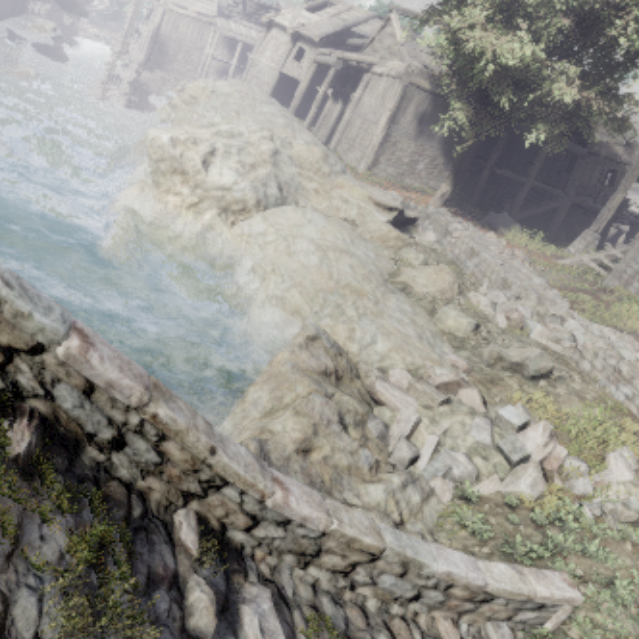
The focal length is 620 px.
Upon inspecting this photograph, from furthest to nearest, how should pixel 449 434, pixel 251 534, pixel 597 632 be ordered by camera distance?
pixel 449 434
pixel 597 632
pixel 251 534

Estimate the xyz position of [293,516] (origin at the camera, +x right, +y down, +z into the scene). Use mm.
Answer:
(-248, 1613, 5264)

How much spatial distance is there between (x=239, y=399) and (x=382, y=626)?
483cm

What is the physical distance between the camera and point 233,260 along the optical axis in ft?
54.1

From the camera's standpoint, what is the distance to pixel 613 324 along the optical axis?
1741 centimetres

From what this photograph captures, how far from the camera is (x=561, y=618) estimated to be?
24.3 ft

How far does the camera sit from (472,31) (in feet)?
65.1

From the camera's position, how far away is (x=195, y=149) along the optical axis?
16604 mm

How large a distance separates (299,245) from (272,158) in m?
5.54

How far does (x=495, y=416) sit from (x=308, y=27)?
123ft

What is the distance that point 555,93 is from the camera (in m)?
20.4

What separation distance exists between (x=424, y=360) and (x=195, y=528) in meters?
7.62

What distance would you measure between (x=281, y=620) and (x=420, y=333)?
832 cm

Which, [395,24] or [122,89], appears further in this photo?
[122,89]

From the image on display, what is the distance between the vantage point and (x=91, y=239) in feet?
54.0

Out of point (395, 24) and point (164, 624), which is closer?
point (164, 624)

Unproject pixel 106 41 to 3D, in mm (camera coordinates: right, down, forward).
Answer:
(-24863, -32497, 67024)

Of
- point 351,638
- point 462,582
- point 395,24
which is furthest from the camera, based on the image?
point 395,24

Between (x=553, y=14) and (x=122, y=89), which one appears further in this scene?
(x=122, y=89)

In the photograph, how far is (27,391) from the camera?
3930 mm

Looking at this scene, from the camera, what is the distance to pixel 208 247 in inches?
657

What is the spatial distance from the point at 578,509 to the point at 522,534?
3.27 ft

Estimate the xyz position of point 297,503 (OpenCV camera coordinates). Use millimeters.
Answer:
(-215, 1497, 5243)
